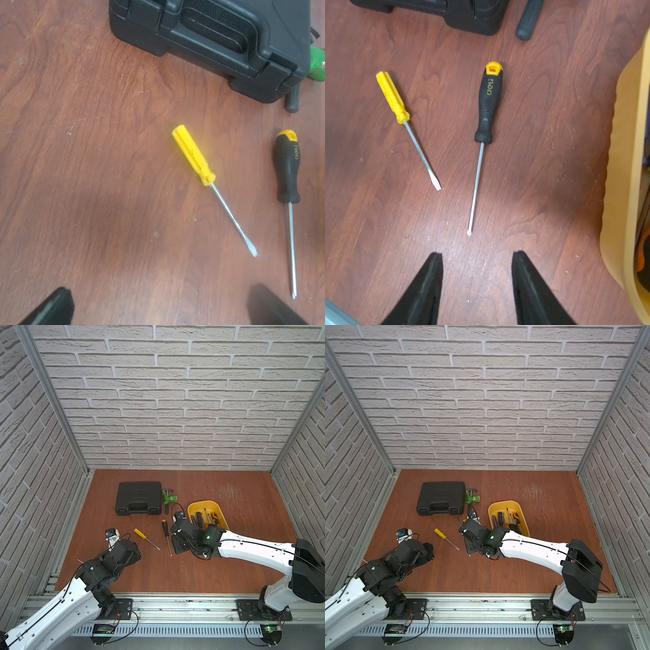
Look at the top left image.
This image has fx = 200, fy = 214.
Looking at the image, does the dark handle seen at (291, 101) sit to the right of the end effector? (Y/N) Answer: Y
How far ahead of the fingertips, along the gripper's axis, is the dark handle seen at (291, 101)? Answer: Around 0.236 metres forward.
